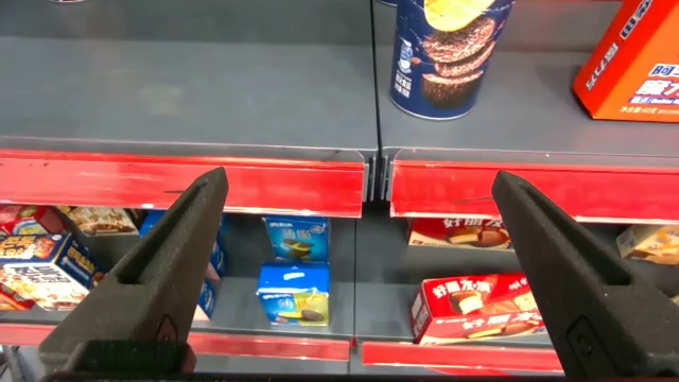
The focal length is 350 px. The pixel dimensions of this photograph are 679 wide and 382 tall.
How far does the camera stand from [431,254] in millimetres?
606

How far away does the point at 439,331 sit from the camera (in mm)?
478

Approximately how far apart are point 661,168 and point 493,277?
289 millimetres

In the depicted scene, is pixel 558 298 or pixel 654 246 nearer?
pixel 558 298

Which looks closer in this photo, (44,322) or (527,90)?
(527,90)

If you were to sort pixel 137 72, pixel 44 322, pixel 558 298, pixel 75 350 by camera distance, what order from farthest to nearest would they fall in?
1. pixel 44 322
2. pixel 137 72
3. pixel 558 298
4. pixel 75 350

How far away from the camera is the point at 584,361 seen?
0.077m

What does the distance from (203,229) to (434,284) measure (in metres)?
0.431

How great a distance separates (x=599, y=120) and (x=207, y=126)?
28.4 centimetres

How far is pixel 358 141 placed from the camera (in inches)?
9.33

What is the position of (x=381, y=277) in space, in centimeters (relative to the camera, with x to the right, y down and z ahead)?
(7.5, 14.8, 58.4)

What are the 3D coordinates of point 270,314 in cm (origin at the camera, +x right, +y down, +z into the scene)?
(-9.7, 17.9, 49.5)

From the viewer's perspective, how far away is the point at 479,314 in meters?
0.452

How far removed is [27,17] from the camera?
1.257 ft

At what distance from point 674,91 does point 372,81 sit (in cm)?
20.2

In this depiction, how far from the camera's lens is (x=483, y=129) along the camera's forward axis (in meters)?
0.242

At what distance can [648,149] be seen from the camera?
0.749 feet

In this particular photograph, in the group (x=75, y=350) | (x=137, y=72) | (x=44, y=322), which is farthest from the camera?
(x=44, y=322)

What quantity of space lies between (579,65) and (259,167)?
0.282 meters

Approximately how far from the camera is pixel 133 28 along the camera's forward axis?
345 mm

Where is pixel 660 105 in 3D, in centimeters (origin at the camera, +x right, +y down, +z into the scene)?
(22.2, -5.8, 23.4)

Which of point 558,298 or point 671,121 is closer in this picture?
point 558,298

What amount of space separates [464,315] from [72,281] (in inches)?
21.09
